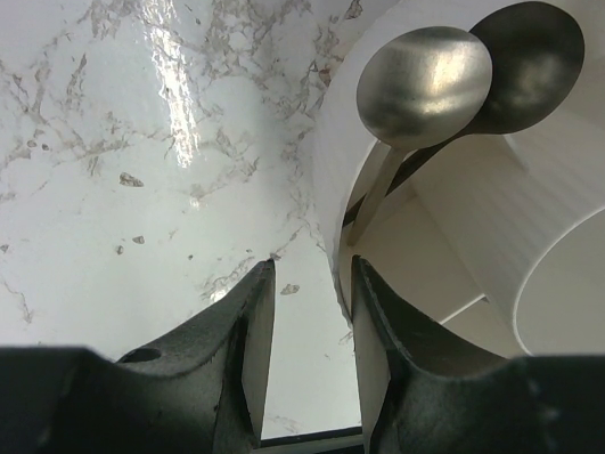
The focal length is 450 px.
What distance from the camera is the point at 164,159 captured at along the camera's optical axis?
209 millimetres

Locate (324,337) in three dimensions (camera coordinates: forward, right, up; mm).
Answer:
(282, 14, -69)

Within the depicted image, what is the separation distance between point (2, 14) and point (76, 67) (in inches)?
1.19

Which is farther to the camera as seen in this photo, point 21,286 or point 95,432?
point 21,286

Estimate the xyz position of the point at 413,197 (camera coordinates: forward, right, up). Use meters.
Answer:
(0.207, 0.052, 0.014)

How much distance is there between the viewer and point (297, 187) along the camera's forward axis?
22.4 centimetres

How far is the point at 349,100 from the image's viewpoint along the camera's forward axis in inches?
5.91

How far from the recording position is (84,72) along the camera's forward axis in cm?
18.6

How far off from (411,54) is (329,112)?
0.234ft

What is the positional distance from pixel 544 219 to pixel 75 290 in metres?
0.229

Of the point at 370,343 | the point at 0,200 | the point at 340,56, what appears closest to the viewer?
the point at 370,343

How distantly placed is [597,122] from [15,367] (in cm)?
15.8

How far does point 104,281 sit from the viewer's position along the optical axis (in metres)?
0.243

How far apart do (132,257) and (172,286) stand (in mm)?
28

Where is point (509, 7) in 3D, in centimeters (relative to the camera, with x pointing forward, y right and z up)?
(10.6, 5.1, 5.4)

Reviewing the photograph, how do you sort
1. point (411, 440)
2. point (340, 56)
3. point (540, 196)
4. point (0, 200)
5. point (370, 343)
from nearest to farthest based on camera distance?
point (411, 440)
point (370, 343)
point (540, 196)
point (340, 56)
point (0, 200)

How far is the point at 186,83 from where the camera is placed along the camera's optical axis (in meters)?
0.192

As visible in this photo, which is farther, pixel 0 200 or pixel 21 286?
pixel 21 286

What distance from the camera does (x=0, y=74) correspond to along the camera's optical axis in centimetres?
18.3

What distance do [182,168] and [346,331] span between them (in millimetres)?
143

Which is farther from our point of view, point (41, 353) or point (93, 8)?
point (93, 8)

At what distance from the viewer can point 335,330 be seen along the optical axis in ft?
0.918

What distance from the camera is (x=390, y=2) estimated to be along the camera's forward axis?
7.14 inches
